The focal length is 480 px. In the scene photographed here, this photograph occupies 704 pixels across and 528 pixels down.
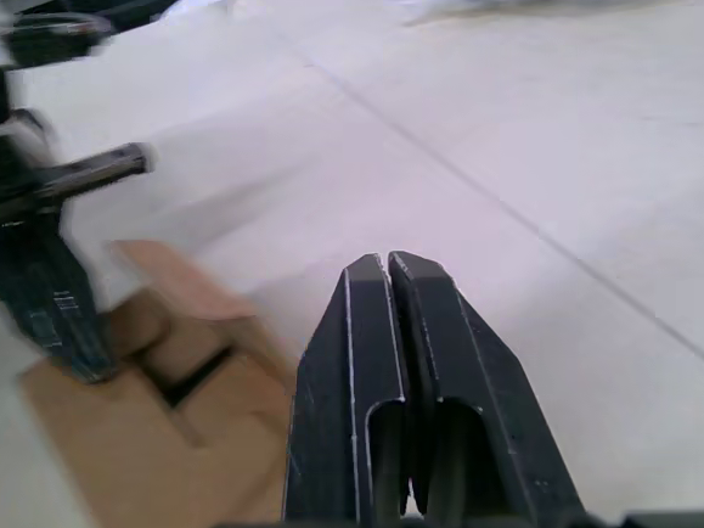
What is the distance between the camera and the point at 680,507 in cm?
15.7

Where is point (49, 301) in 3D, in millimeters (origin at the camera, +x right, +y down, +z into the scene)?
(-108, 13, 165)

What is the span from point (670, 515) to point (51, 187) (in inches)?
8.35

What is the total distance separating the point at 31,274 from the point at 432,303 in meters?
0.161

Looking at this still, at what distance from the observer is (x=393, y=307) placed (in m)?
0.074

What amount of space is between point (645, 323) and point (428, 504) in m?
0.177

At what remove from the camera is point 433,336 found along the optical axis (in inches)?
2.66

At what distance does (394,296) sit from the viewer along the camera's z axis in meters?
0.082

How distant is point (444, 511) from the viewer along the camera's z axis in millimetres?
64

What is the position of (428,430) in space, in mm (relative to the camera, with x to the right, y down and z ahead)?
(10, 22, 63)

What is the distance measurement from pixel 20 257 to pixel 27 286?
13 millimetres

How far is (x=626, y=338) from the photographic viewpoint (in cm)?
19.8

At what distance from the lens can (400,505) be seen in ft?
0.207

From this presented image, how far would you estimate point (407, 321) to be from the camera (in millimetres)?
73

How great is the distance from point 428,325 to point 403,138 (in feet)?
0.977

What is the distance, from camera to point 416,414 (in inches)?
2.56

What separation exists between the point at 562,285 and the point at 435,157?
138 mm

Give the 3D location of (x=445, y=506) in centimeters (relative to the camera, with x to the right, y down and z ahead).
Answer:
(1.3, 3.2, 6.4)
